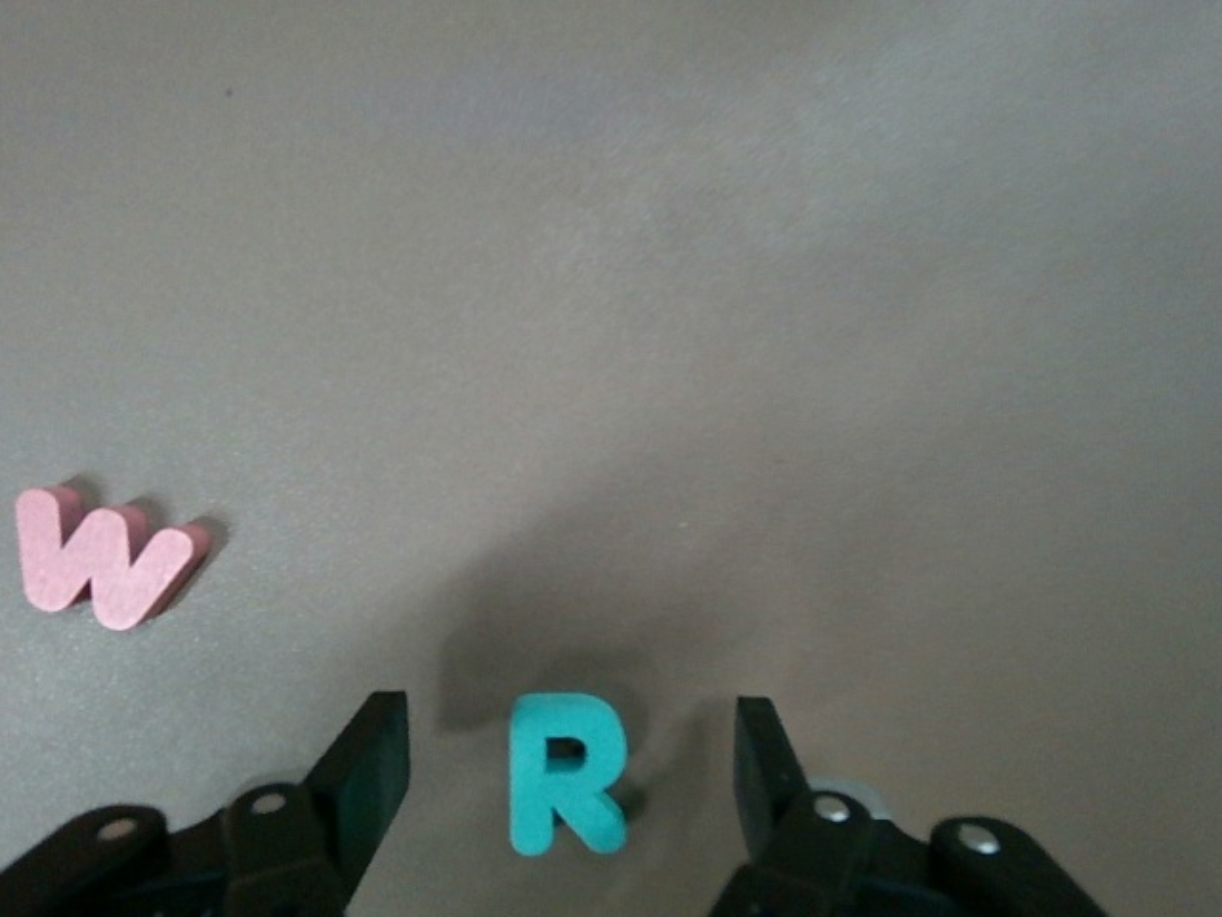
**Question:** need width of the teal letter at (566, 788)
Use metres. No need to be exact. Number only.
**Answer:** 0.02

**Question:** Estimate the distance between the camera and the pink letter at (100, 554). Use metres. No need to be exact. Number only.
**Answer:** 0.15

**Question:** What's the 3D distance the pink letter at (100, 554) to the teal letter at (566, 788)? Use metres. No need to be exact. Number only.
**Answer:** 0.11

